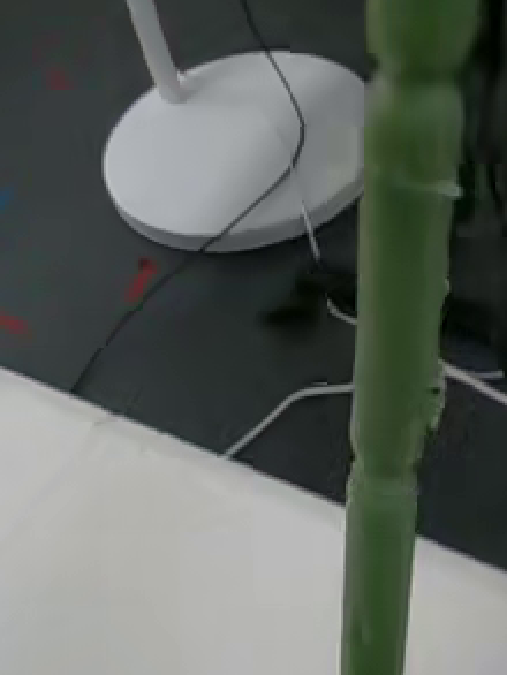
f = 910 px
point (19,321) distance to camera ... 64.7 in
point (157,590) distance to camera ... 17.4 in
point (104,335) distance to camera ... 62.4 in
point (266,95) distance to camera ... 71.3 in
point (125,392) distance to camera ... 59.0 in
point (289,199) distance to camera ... 63.8 in
